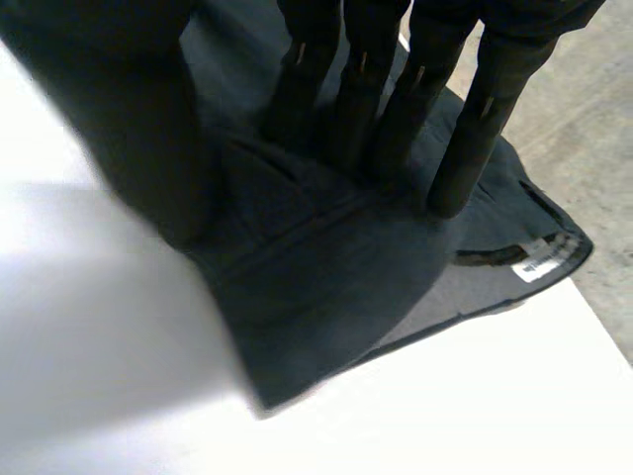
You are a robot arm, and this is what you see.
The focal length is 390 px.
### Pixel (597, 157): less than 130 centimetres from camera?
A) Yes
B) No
A) Yes

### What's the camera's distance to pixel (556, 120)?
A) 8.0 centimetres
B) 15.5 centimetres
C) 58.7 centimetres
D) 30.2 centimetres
C) 58.7 centimetres

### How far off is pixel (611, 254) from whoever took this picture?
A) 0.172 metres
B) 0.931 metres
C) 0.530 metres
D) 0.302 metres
C) 0.530 metres

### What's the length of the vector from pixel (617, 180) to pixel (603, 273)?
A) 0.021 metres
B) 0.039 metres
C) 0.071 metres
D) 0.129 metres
D) 0.129 metres

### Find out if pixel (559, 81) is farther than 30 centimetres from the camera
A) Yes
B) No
A) Yes

